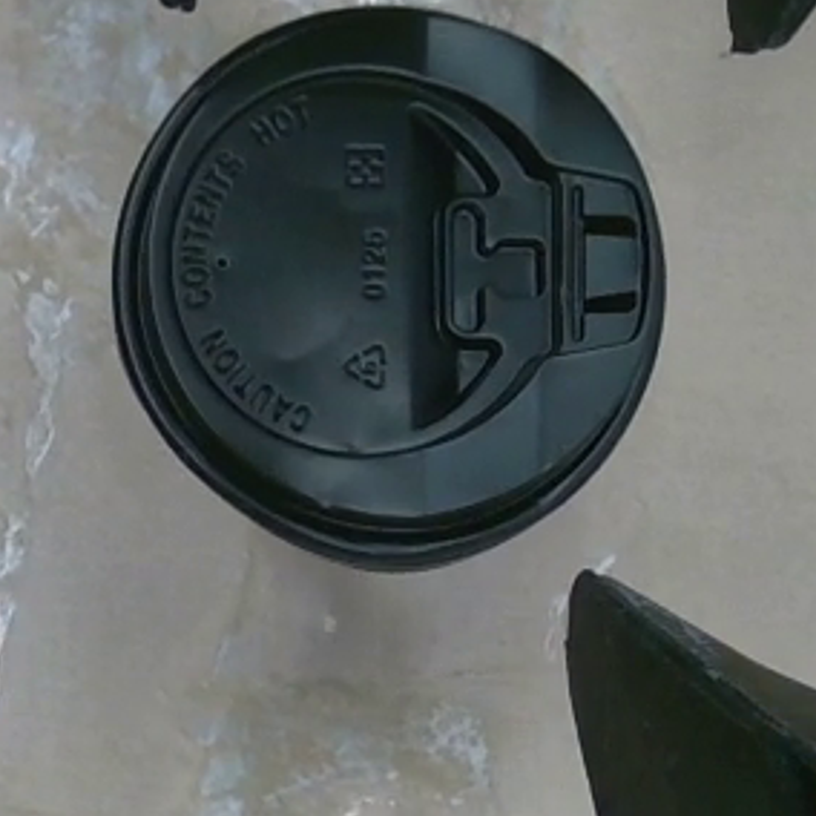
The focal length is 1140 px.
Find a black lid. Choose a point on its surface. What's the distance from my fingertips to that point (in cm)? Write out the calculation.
Where the fingertips would meet: at (279, 602), depth: about 14.9 cm
Black lid: at (392, 254), depth: about 17.4 cm
Forward = object depth - fingertip depth = 17.4 - 14.9 = 2.5 cm
Right of the fingertips: about 1.7 cm
Down from the fingertips: about -5.0 cm
Straight-line distance = sqrt(forward^2 + right^2 + down^2) = sqrt(2.5^2 + 1.7^2 + (-5.0)^2) = 5.8 cm
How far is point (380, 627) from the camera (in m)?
0.287
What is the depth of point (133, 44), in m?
0.292
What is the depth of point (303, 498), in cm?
17.1
